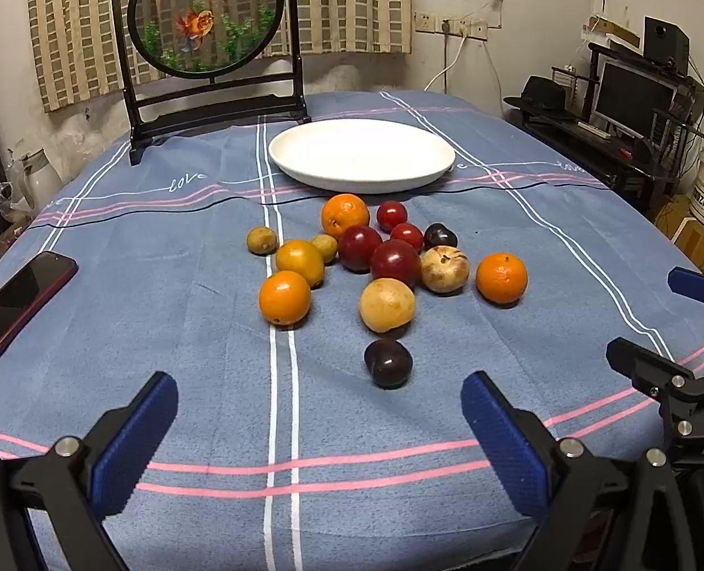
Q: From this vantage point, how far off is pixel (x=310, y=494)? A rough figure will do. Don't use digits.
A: one hundred forty-seven millimetres
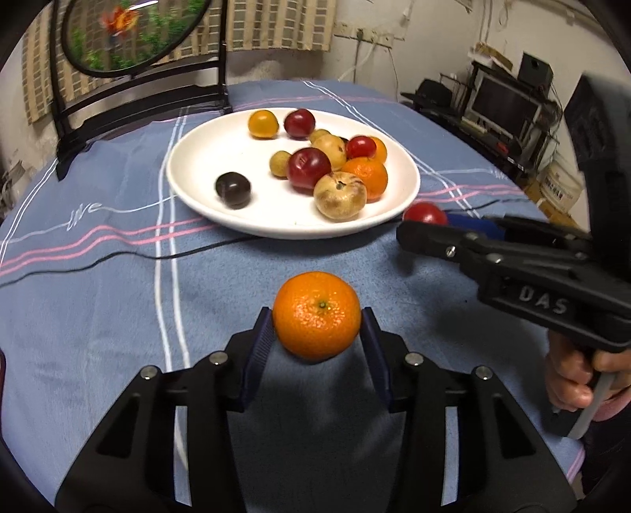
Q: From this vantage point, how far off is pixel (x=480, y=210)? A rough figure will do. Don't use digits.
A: two hundred forty millimetres
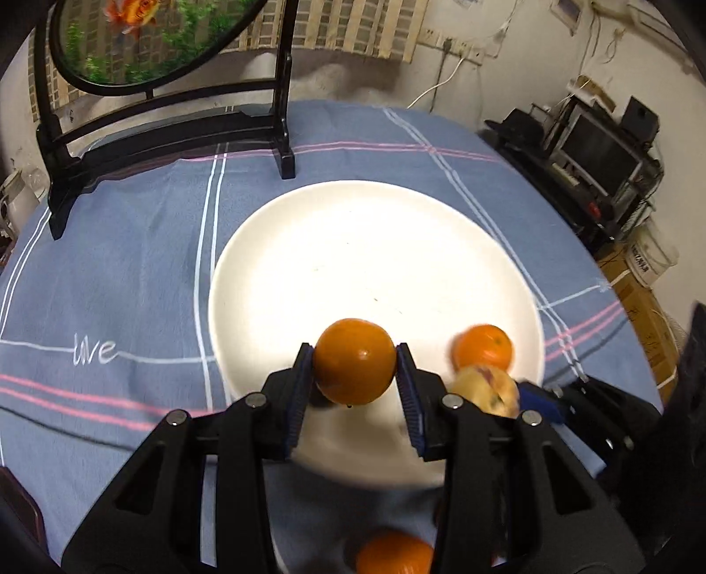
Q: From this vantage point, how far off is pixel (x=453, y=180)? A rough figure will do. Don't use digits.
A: three hundred thirty-six millimetres
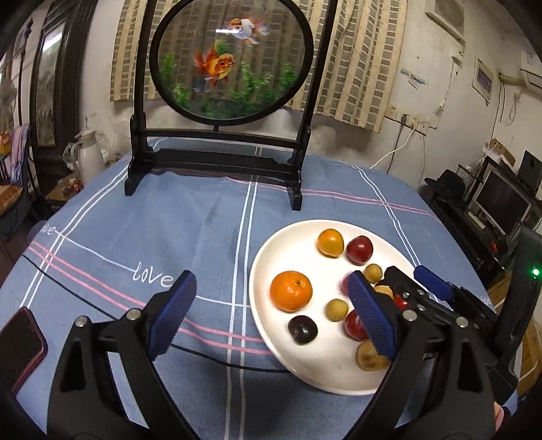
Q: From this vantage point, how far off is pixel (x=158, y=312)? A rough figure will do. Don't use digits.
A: seventy-two millimetres
